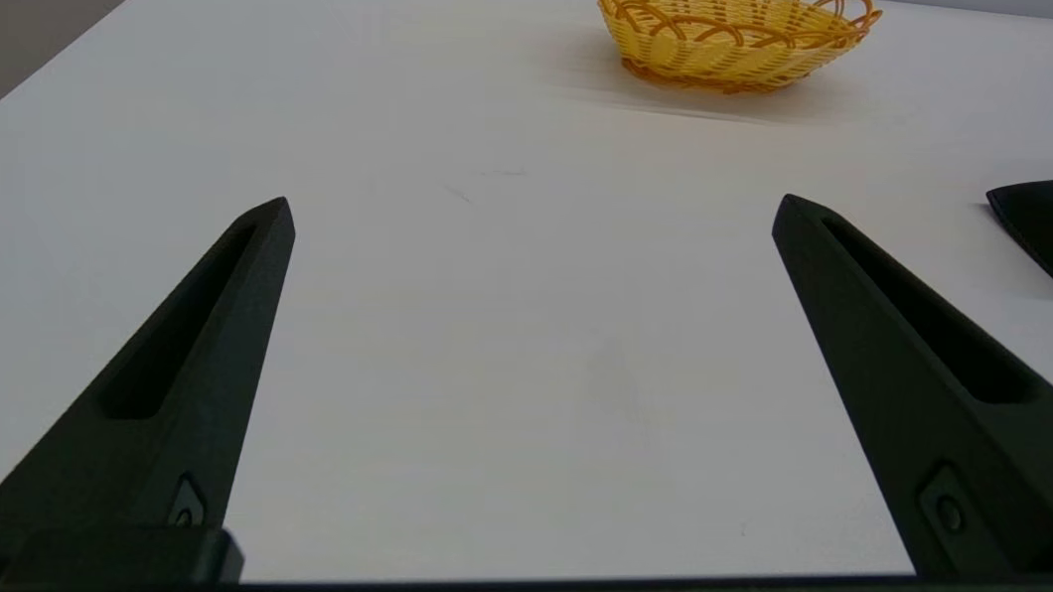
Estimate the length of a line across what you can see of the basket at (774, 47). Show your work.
Physical size ≈ 15.9 cm
Edge pixels: (603, 16), (861, 38)
Size in pixels = √((861 − 603)² + (38 − 16)²) = 259 px
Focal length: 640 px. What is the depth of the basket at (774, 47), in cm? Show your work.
Depth = focal length × physical size / size in pixels = 640 × 15.9 / 259 = 39.3 cm
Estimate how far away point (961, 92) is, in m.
0.45
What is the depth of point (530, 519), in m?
0.20
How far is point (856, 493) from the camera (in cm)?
21.3
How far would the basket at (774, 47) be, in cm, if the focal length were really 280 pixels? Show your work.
Depth = focal length × physical size / size in pixels = 280 × 15.9 / 259 = 17.2 cm
